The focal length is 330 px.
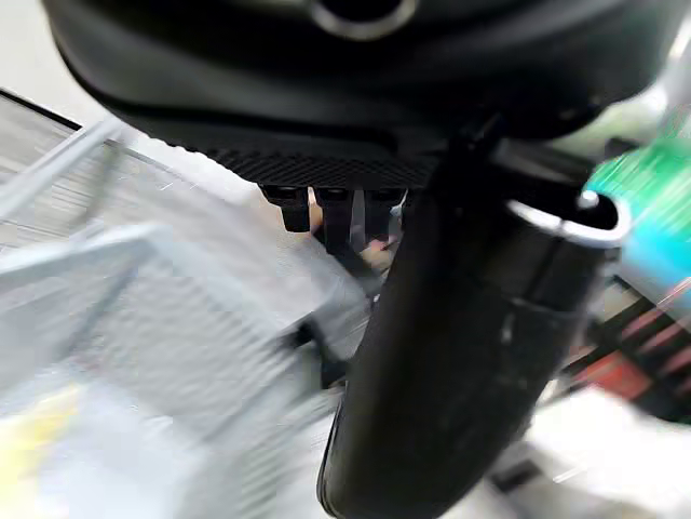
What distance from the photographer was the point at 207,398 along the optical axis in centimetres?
38.4

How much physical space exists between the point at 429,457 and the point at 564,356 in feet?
0.122

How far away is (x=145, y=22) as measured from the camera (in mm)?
41

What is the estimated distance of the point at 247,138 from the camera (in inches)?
2.37

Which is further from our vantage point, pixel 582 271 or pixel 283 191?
pixel 283 191

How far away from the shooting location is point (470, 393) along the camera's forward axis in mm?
63

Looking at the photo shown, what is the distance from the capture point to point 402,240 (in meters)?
0.068

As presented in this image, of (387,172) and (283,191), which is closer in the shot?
(387,172)

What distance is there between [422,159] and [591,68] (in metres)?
0.028

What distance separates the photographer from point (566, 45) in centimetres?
4.1

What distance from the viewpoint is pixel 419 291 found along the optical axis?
6.1 cm

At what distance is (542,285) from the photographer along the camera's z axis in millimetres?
53

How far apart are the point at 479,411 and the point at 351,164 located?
5.7 centimetres

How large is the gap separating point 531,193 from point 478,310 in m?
0.021

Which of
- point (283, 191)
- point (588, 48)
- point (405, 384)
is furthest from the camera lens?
point (283, 191)

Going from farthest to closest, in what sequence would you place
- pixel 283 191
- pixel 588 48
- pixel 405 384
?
1. pixel 283 191
2. pixel 405 384
3. pixel 588 48

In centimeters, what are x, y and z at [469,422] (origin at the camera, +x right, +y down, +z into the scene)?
(2.2, 3.0, 6.7)

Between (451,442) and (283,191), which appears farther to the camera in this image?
(283,191)

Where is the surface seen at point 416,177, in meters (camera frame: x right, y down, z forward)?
(0.012, -0.022, 0.075)

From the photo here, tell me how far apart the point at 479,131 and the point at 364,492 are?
0.088 m

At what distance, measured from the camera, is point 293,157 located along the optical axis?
2.68 inches

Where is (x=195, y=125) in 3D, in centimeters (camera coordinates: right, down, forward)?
(-2.9, -2.6, 5.7)
